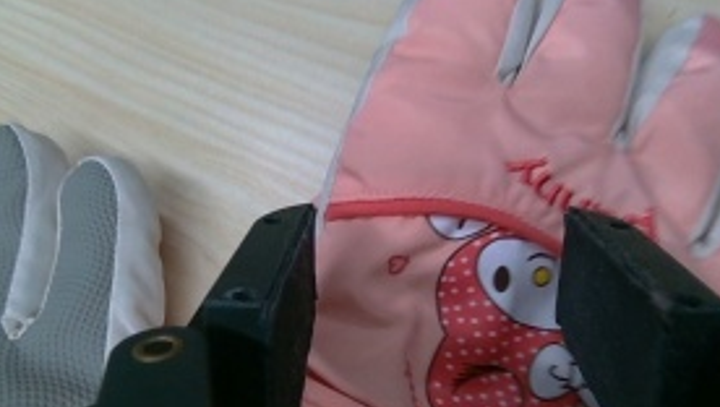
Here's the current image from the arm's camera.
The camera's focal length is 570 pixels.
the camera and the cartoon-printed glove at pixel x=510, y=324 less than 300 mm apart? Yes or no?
yes
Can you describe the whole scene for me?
The camera looks down at a light wood-grain surface with a pink glove bearing a red and white cartoon character on the right. Part of a grey glove with white edging is visible on the left. The dark jaws of a gripper reach in from the bottom of the view.
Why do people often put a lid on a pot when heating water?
A lid keeps heat and steam in, so the water boils sooner and less energy is used.
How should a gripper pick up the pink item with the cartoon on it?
Pinch a fold of the soft fabric gently and lift it slowly so that it doesn't slip or snag.
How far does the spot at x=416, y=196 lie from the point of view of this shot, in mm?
113
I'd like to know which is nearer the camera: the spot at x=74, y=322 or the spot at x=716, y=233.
spot at x=716, y=233
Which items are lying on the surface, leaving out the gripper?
A pink glove and a grey-and-white glove
